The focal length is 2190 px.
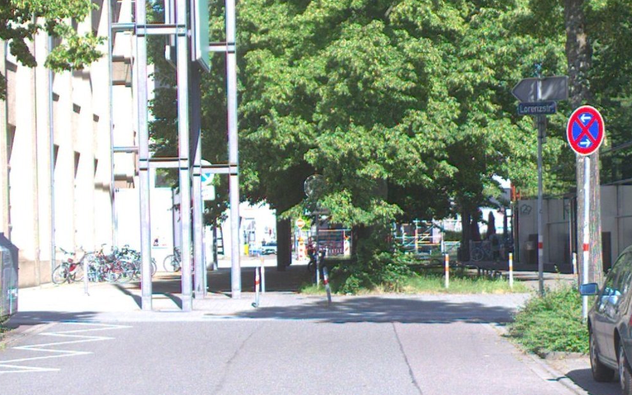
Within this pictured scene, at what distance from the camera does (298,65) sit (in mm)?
50475

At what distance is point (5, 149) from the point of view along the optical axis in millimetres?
58755

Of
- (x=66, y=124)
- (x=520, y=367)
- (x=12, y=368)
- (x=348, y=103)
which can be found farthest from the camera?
(x=66, y=124)

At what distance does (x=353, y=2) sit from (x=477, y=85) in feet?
12.1

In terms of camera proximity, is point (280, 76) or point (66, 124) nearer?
point (280, 76)

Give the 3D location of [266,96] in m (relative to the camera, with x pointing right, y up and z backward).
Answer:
(-1.19, 2.39, -52.47)

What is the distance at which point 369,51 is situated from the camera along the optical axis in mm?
47805

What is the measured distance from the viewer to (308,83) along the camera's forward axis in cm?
5027

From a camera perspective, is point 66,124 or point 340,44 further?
point 66,124

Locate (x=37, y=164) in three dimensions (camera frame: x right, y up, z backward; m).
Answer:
(-8.23, 0.96, -64.79)

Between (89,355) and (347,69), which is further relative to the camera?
(347,69)

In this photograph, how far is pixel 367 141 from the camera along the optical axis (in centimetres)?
4904

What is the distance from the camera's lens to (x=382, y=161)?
4943 cm

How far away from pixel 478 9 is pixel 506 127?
2.79 meters

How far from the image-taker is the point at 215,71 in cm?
5060

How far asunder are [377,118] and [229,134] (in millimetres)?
5862

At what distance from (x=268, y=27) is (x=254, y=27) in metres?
1.82

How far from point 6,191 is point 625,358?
39.4 meters

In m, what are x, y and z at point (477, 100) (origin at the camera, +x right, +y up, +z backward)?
(3.91, 2.33, -52.72)

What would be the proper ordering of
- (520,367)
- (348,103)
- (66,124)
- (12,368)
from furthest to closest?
(66,124)
(348,103)
(12,368)
(520,367)

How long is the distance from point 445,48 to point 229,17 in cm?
675

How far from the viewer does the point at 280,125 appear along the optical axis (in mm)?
54507

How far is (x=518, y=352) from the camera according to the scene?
27.4m
